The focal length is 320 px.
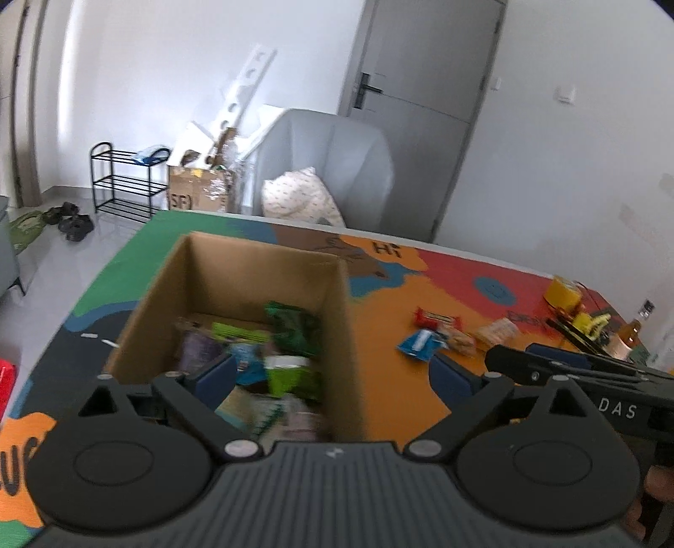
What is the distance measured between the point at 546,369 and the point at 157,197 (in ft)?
7.318

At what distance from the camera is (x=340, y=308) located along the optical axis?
0.266 meters

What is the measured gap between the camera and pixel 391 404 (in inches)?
11.75

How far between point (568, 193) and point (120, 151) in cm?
269.5

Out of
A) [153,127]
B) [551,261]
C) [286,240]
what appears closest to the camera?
[286,240]

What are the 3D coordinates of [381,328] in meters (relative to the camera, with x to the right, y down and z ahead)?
(0.061, 0.059, 0.392)

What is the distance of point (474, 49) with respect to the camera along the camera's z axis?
1.447m

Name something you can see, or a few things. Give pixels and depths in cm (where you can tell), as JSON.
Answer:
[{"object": "blue packet", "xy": [419, 343], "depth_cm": 34.7}, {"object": "yellow container", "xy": [562, 293], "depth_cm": 52.7}, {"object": "open cardboard box", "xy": [236, 270], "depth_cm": 30.2}, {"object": "red bar", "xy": [436, 318], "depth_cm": 39.9}, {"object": "clear biscuit pack", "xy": [497, 331]}, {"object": "grey armchair", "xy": [328, 165], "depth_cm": 108.1}]

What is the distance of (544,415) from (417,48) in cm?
210.0

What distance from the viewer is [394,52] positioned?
1510 millimetres

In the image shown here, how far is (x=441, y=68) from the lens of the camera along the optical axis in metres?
1.554

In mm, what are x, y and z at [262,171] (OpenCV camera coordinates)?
(-236, -367, 979)

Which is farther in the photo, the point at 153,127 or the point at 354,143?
the point at 153,127

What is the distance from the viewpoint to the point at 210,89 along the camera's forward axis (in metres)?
1.597

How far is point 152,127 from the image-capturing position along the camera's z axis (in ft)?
5.561

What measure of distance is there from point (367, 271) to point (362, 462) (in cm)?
45.0

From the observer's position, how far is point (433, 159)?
75.62 inches

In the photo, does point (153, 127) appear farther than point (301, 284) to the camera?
Yes
